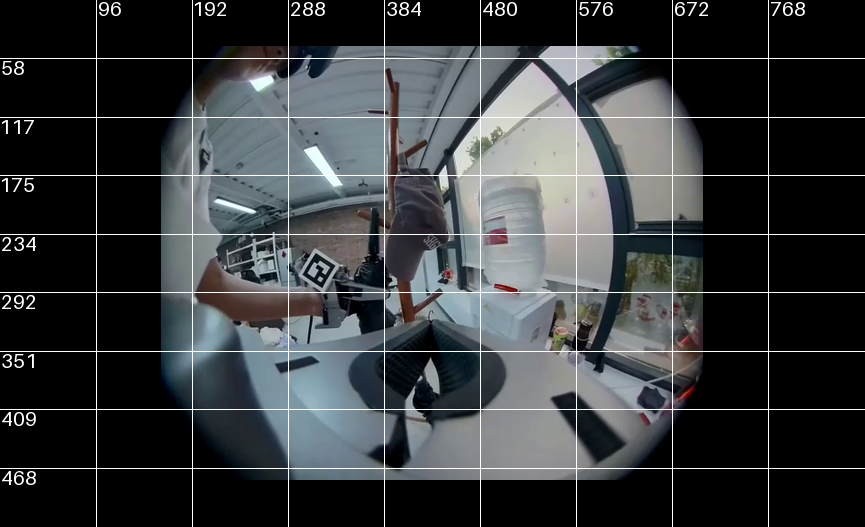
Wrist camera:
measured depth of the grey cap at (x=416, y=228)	0.24 meters.
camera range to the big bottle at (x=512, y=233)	0.40 meters.
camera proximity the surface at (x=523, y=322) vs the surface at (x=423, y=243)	The surface at (x=423, y=243).
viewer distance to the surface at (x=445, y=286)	2.23 meters.
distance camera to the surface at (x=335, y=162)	1.73 meters.
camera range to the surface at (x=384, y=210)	3.41 meters.
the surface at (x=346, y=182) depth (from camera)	2.48 meters.
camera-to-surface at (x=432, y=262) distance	2.82 meters.
